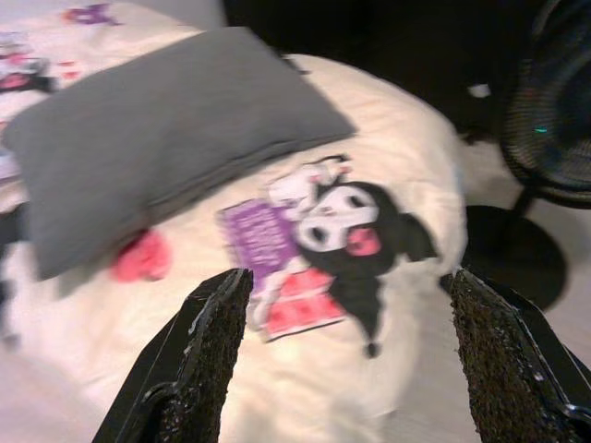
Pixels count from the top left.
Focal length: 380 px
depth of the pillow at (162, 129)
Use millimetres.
415 millimetres.

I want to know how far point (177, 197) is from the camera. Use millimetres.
431 millimetres.

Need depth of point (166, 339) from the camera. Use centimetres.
7.8 centimetres.

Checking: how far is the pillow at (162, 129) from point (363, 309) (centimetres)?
29.4 centimetres.

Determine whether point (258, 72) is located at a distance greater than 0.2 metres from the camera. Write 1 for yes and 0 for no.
1

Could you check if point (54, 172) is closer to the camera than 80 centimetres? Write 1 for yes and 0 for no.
1

